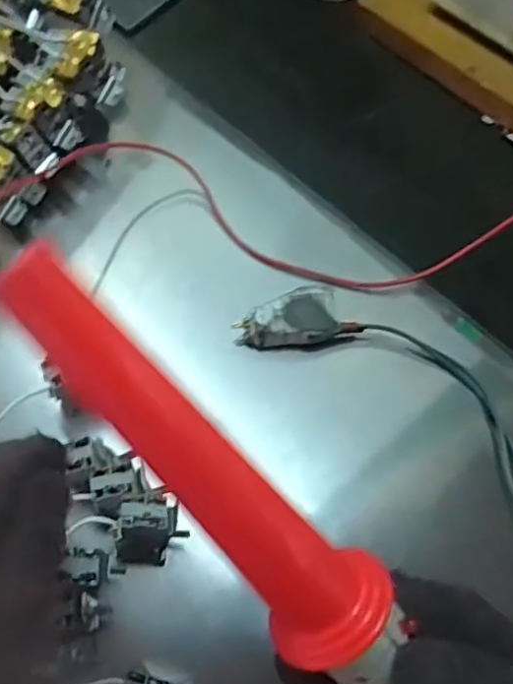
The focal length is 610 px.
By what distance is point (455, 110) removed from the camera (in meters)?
0.631

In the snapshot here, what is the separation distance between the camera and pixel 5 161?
0.496 meters

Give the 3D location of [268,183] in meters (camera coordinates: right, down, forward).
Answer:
(0.007, -0.144, 0.598)

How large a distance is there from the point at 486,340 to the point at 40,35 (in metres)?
0.459

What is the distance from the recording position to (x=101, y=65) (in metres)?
0.576

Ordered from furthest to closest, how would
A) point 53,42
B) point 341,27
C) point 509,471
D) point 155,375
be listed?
point 341,27
point 53,42
point 509,471
point 155,375

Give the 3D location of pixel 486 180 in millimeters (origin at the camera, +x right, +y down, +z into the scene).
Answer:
(210, -146, 632)

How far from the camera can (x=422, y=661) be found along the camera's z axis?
0.624 feet

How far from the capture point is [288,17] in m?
0.650

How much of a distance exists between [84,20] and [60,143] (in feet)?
0.366

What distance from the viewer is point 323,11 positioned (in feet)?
2.098

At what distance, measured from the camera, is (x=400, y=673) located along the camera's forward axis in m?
0.193

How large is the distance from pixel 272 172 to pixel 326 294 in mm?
152

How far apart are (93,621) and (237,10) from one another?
1.954 ft

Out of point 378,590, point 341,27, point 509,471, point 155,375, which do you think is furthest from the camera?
point 341,27

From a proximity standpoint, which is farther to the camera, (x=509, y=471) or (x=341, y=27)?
(x=341, y=27)

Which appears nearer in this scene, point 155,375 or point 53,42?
point 155,375

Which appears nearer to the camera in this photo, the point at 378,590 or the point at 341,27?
the point at 378,590

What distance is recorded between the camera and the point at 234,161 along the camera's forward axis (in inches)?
23.74

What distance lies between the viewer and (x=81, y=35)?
54.7 cm

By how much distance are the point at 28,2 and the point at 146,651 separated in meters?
0.551

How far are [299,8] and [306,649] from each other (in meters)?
0.621

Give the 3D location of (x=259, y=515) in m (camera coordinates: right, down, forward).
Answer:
(0.001, 0.053, 0.183)
